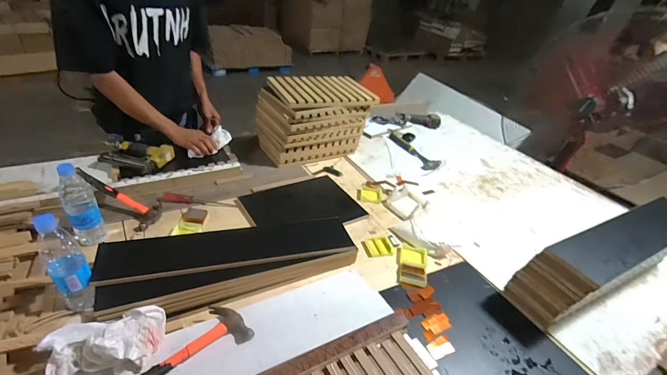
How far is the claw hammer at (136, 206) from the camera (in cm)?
88.3
